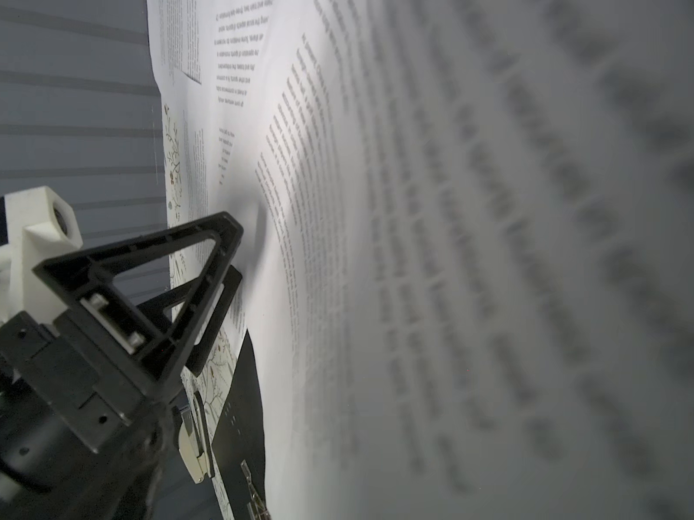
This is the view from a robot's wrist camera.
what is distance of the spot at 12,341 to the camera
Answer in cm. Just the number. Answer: 10
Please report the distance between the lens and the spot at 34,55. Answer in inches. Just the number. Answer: 11
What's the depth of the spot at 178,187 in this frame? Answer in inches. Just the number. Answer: 14
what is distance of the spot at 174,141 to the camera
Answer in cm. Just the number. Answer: 33
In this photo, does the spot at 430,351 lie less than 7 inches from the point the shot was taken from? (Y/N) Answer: Y
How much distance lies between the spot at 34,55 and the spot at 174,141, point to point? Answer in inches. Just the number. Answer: 6
